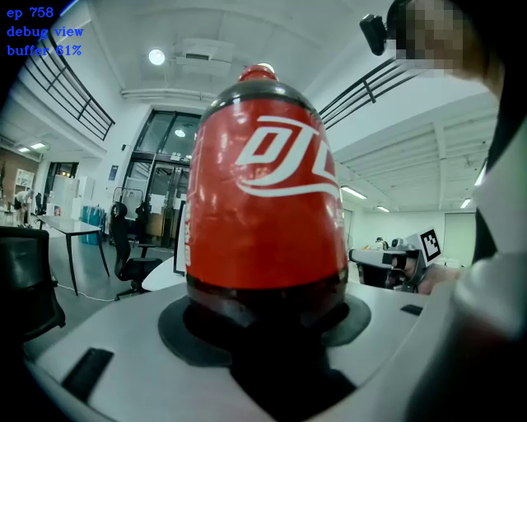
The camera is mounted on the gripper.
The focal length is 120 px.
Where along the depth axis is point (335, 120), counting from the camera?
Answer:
About 1.83 meters.
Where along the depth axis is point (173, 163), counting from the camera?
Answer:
About 3.13 meters.
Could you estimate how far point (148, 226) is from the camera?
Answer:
About 2.90 meters.
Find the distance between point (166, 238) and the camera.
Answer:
About 3.10 meters.
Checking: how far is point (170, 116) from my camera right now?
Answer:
About 2.96 meters.
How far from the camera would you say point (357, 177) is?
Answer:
About 2.58 meters.
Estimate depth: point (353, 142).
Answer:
About 1.41 meters.
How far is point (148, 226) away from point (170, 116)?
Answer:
About 3.70 meters.
